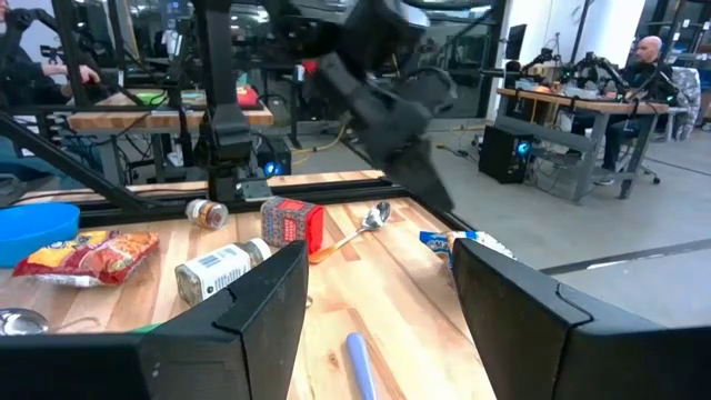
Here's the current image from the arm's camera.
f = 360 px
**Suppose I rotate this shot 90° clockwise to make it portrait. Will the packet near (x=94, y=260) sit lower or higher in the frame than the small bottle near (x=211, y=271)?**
higher

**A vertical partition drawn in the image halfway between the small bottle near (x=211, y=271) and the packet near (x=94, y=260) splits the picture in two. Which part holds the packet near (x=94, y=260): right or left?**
left

